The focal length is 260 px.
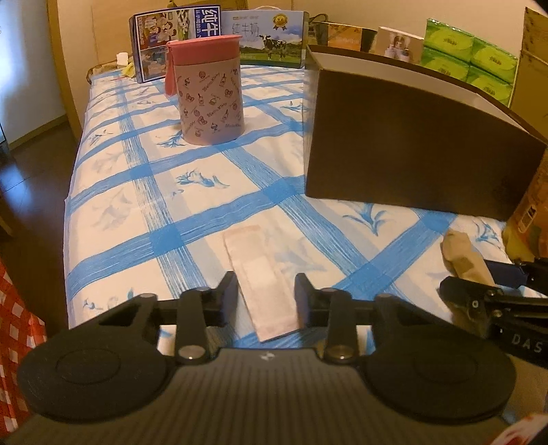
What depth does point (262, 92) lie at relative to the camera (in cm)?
48.1

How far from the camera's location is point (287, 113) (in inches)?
15.37

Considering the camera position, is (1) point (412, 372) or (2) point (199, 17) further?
(2) point (199, 17)

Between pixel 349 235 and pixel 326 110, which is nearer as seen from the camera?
pixel 326 110

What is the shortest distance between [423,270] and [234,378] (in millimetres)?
184

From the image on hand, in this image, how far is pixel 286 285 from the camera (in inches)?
6.63

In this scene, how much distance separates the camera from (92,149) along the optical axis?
1.046 ft

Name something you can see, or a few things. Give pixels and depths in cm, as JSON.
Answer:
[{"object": "dark brown open box", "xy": [411, 137], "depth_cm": 17.9}, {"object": "blue-checked cloth", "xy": [144, 192], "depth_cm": 23.7}, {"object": "pink lidded canister", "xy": [209, 92], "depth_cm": 27.0}]

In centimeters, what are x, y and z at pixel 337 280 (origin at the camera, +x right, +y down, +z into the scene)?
(4.9, 4.5, 17.2)

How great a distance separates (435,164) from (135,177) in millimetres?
306

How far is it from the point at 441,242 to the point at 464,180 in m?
0.067

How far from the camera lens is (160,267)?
0.175 metres

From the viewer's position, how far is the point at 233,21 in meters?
0.651

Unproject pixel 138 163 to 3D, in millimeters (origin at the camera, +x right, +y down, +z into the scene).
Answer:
(-158, -65, 279)

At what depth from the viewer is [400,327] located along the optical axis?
2.56 inches

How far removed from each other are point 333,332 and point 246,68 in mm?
789

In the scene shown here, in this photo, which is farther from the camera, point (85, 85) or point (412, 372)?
point (85, 85)

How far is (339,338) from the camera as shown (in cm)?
6.5
